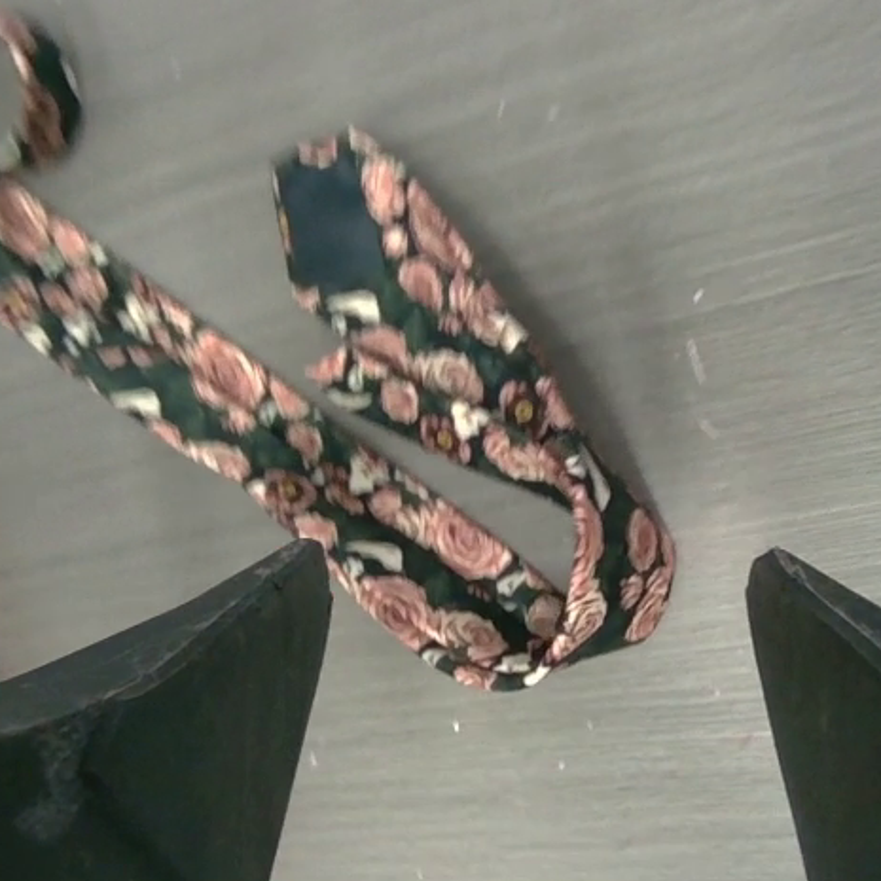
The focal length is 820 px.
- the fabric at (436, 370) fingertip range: 0.20 m
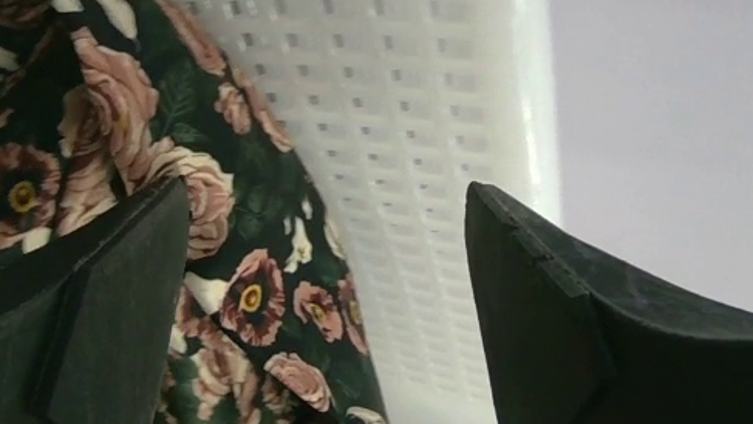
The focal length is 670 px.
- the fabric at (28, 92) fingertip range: 0.07 m
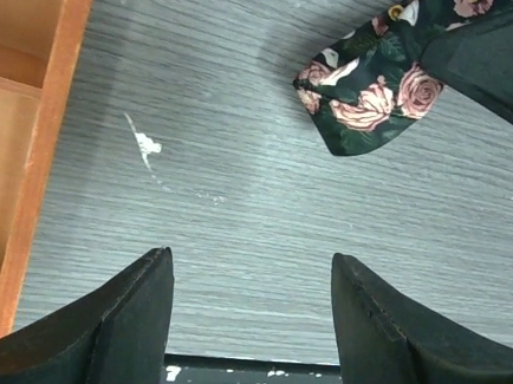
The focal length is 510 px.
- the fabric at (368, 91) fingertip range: 0.08 m
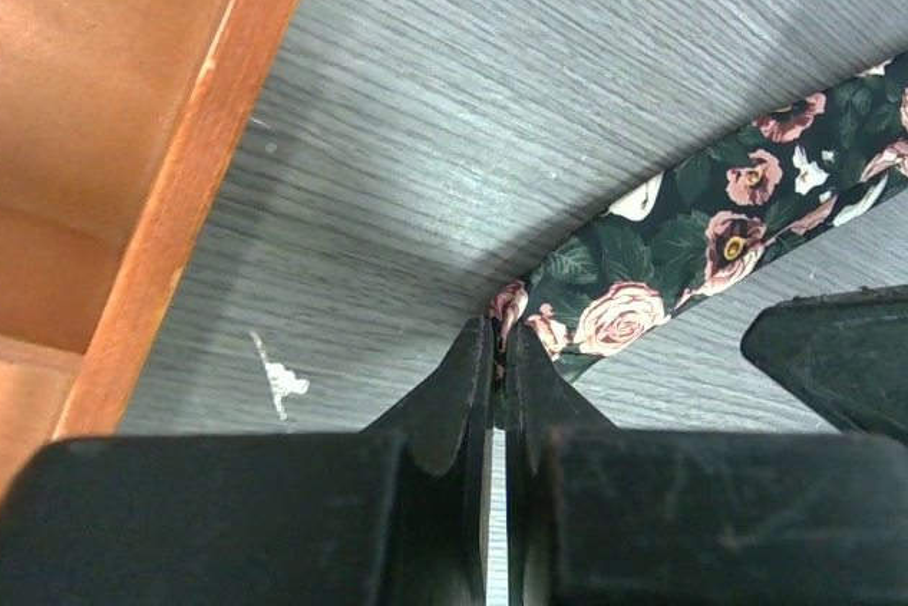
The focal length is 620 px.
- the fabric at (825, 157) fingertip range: 0.10 m
